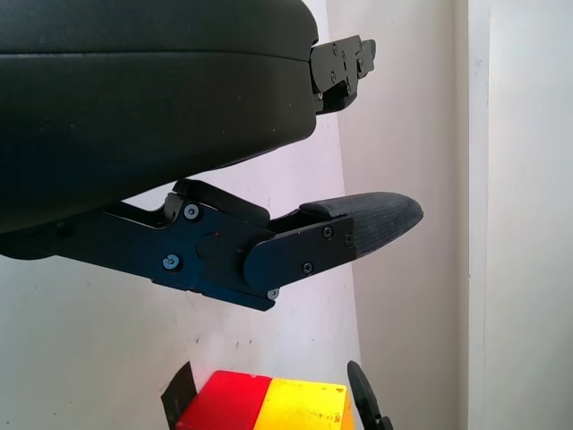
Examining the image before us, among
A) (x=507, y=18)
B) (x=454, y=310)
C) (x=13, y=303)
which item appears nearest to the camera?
(x=13, y=303)

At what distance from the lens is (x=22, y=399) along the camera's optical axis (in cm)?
11.1

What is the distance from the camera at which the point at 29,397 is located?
0.113 metres

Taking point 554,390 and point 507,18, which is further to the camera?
point 554,390

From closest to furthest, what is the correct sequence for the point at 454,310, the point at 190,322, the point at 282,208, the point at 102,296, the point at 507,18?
the point at 102,296, the point at 190,322, the point at 282,208, the point at 507,18, the point at 454,310

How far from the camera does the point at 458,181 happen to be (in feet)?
1.327

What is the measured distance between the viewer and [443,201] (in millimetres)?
420

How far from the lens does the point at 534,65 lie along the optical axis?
1.226 ft

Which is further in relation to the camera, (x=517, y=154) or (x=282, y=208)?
(x=517, y=154)

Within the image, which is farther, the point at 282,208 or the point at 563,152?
the point at 563,152

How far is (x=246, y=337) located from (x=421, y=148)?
0.989 feet

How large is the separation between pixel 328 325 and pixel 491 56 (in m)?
0.344

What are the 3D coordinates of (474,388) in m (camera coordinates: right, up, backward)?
(0.238, -0.223, -0.440)

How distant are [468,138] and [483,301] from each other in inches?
7.49

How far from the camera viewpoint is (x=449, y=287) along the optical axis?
17.58 inches

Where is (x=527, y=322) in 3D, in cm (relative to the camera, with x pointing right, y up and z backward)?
(31.0, -14.2, -44.7)

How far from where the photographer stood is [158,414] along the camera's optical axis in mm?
164

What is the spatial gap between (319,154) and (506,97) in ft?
0.728

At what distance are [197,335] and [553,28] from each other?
1.476 ft

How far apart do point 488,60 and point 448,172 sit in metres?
0.123

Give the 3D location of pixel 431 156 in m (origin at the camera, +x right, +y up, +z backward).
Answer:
(0.171, 0.065, -0.411)

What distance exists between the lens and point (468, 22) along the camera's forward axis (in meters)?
0.340

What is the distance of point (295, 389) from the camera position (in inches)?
7.07
